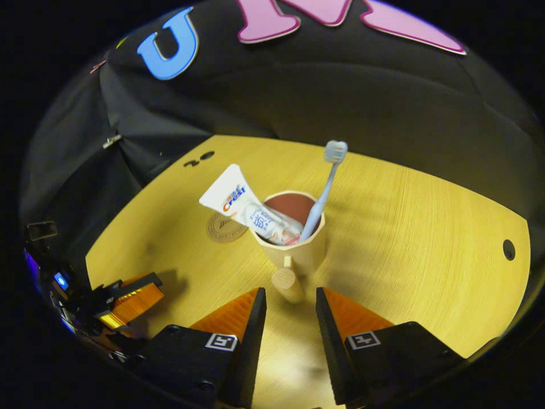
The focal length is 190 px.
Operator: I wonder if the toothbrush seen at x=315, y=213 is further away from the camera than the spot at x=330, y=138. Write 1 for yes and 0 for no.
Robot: 0
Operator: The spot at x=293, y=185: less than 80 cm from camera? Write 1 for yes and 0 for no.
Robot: 1
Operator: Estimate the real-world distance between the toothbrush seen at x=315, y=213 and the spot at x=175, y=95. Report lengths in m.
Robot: 0.676 m
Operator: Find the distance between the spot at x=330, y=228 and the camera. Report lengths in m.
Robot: 0.250 m
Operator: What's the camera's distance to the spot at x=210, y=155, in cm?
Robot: 55.9 cm
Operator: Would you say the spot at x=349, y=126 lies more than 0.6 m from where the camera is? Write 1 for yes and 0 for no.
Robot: 0
